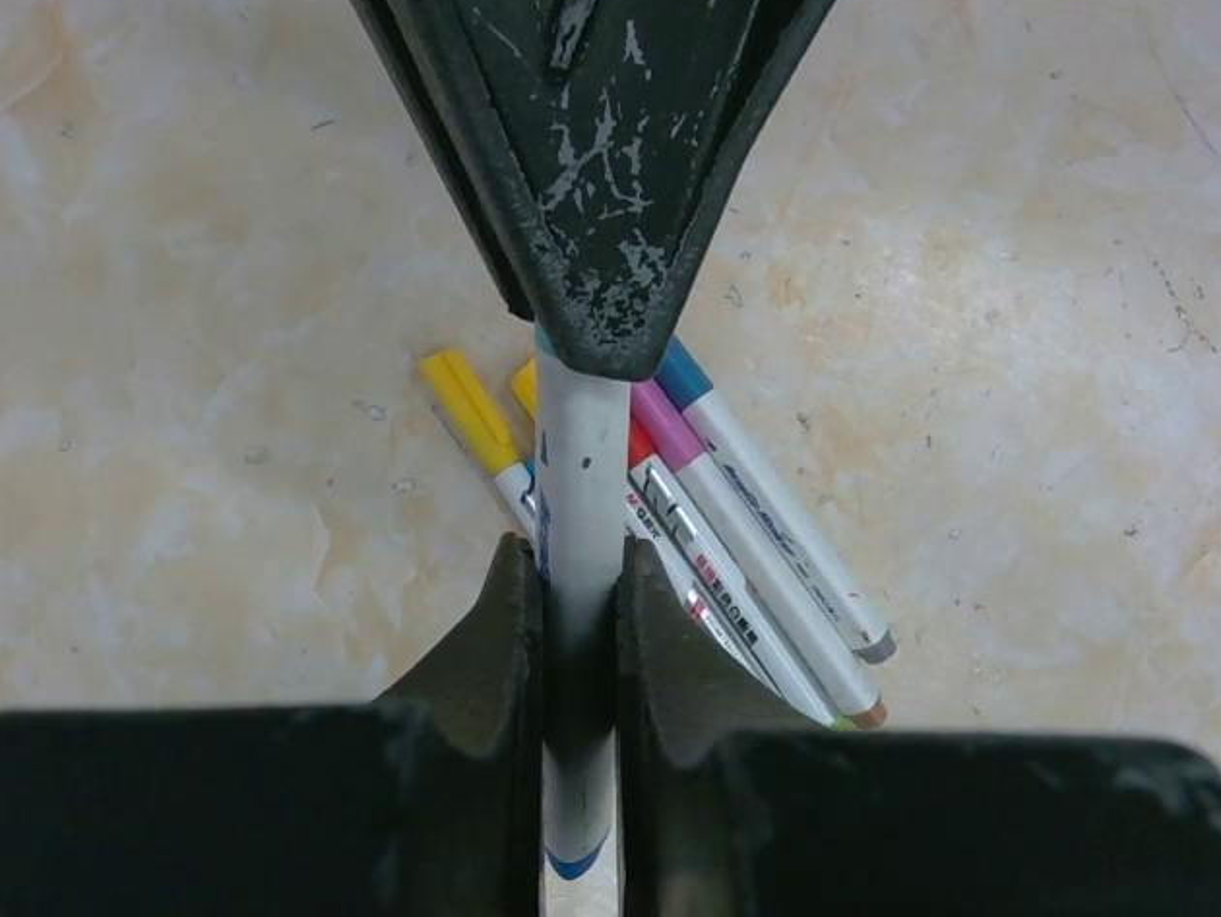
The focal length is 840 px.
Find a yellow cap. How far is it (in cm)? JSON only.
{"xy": [473, 413], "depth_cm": 24.5}
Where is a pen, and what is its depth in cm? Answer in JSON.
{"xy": [782, 514], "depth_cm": 23.9}
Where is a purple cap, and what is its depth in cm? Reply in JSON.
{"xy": [679, 442], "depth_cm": 24.2}
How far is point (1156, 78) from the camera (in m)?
0.250
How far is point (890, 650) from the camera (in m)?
0.238
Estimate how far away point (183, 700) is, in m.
0.256
